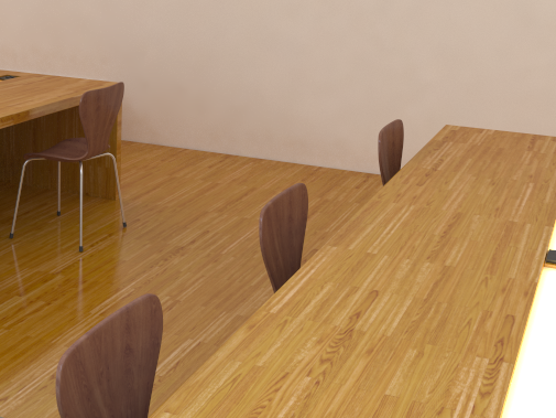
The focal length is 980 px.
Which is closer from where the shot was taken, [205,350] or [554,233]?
[554,233]

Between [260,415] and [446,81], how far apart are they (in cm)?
418

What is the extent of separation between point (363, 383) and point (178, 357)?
1534mm

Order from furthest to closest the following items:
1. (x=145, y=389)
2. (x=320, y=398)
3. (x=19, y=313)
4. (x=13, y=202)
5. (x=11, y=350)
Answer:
(x=13, y=202) → (x=19, y=313) → (x=11, y=350) → (x=145, y=389) → (x=320, y=398)

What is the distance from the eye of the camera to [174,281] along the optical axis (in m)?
3.91

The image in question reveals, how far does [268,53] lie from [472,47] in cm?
119

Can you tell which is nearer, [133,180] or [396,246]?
[396,246]

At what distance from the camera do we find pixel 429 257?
250cm

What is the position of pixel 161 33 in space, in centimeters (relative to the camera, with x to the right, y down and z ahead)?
(-73, -110, 606)

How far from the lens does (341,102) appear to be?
19.0 feet

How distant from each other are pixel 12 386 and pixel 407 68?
3.37 metres

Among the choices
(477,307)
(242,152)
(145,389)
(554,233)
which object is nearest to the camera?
(145,389)

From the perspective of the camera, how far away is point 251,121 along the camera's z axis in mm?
6017

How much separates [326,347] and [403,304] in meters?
0.31

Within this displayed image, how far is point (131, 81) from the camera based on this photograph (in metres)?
6.22

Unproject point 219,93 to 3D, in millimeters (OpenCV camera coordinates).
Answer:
(-362, -718, 6037)

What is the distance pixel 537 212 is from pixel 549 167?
2.07 ft

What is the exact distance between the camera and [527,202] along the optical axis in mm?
3069

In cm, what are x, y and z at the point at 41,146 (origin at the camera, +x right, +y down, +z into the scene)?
(-124, -33, 504)

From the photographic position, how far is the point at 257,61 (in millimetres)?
5908

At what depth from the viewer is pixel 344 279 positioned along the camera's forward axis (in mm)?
2303

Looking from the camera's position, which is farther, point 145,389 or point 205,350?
point 205,350

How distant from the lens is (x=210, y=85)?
238 inches
